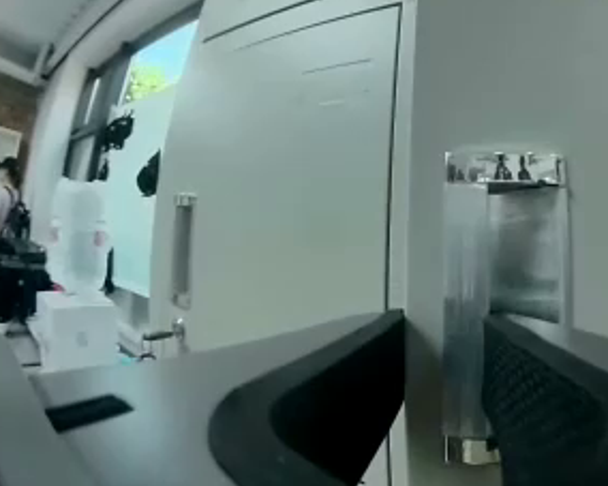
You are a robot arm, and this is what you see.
[request] Which object has the greater depth, the spot at <287, 97> or the spot at <373, 112>?
[reply] The spot at <287, 97>
[request] ok so the spot at <260, 281> and the spot at <414, 287>, which one is further away from the camera in this shot
[reply] The spot at <260, 281>
[request] distance from camera to the spot at <283, 148>?
[reply] 22.9 centimetres
